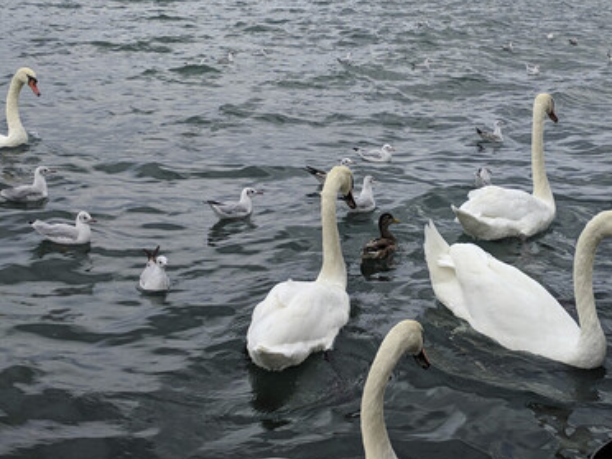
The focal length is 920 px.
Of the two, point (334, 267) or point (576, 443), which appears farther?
point (334, 267)

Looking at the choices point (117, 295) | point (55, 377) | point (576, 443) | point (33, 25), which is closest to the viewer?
point (576, 443)

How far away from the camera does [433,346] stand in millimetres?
6051

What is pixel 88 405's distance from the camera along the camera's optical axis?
5372 mm

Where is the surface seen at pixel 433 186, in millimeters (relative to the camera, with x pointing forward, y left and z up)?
(10311, -1447, 483)

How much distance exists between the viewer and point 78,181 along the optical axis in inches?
419

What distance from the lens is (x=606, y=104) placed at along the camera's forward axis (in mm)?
15833

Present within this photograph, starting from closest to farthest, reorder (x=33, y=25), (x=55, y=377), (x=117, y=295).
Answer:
1. (x=55, y=377)
2. (x=117, y=295)
3. (x=33, y=25)

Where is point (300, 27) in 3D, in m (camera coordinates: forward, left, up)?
(31.08, 0.17, 6.87)

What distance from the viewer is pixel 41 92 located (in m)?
17.0

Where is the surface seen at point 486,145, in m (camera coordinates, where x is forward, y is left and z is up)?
(12.30, -2.46, 1.14)

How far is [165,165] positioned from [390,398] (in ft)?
21.6

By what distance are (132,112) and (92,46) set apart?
9753 millimetres

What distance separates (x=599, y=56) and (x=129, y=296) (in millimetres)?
19684

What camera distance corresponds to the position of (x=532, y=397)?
5.27 m

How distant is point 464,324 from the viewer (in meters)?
6.38

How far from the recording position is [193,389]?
18.4ft

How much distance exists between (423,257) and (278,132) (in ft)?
19.4

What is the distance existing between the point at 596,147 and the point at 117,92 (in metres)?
8.82

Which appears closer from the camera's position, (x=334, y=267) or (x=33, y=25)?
(x=334, y=267)

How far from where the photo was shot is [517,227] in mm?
8176

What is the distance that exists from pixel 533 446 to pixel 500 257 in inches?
129

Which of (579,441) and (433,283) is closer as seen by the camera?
(579,441)
